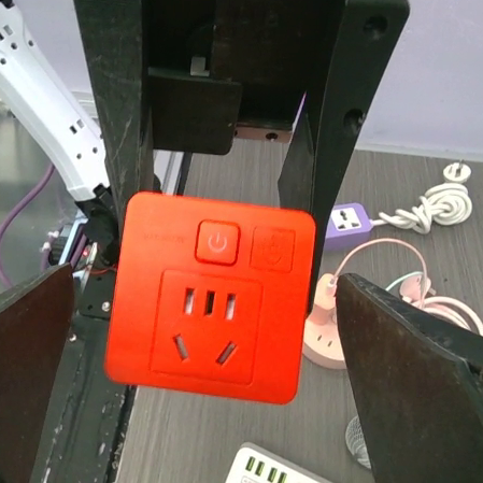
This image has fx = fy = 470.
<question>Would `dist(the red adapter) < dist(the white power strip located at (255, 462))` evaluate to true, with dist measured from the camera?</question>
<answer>yes</answer>
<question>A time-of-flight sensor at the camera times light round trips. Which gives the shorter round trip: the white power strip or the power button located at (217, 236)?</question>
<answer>the power button</answer>
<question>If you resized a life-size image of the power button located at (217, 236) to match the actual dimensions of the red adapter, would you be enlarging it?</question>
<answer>yes</answer>
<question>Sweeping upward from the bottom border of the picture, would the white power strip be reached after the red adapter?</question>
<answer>no</answer>
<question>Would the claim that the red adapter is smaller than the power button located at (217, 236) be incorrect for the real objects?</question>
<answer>yes</answer>
